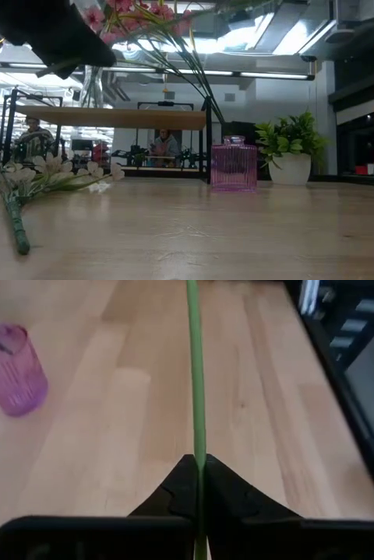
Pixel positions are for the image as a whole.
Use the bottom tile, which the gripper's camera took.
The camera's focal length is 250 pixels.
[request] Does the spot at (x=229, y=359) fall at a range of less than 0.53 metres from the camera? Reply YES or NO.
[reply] YES
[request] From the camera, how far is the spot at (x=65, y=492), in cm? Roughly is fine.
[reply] 21
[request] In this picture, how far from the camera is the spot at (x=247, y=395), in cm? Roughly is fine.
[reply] 32
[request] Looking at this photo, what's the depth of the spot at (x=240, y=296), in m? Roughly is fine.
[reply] 0.49
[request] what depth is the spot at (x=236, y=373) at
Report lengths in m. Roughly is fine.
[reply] 0.35
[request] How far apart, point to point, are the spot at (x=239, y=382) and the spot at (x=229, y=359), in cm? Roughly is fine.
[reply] 5
